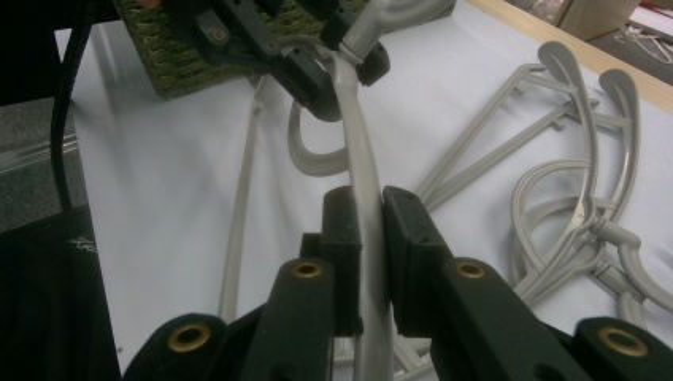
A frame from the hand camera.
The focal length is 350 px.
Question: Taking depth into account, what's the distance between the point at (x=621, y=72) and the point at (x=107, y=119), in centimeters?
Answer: 48.4 centimeters

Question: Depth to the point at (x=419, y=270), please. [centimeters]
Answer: 7.5 centimeters

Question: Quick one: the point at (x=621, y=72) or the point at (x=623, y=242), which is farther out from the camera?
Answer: the point at (x=621, y=72)

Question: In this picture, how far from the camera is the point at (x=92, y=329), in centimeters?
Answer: 26.1 centimeters

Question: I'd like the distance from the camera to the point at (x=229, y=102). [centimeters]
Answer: 33.0 centimeters

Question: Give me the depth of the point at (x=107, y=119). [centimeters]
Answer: 31.2 centimeters

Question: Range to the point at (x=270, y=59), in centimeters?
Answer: 16.2 centimeters

